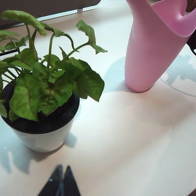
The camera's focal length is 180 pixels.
**Question:** From the jaws, how far left or right is the potted plant at (40, 87)?
**Answer:** 0.044 meters to the left

**Question:** If the end effector travels 0.075 meters straight along where it's pointed, does it stop short of the potted plant at (40, 87)?
**Answer:** yes

